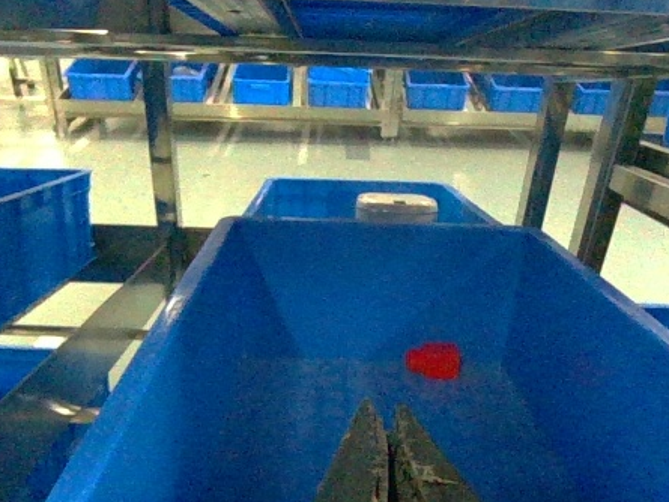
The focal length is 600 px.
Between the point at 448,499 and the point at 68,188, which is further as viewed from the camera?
the point at 68,188

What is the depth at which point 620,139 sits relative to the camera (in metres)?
0.991

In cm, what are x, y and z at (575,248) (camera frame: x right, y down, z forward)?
(43.2, -0.3, 108.3)

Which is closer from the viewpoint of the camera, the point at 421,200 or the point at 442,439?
the point at 442,439

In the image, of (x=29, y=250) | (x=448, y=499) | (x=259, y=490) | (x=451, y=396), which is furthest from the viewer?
(x=29, y=250)

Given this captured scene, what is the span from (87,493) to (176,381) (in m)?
0.146

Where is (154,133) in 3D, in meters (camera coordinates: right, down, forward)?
(-0.303, -0.198, 1.012)

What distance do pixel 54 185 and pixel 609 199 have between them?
0.914 meters

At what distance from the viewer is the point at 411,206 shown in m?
0.962

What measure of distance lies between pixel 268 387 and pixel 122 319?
280mm

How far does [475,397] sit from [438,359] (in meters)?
0.060

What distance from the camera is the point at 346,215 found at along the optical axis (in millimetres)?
1105

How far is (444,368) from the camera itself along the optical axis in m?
0.681

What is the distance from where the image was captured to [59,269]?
0.966 metres

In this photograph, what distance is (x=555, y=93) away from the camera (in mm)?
1011

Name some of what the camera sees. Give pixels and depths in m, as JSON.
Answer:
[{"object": "red block", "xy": [435, 358], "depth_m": 0.685}]

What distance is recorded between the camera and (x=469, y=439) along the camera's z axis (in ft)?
1.908

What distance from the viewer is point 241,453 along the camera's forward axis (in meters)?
0.545
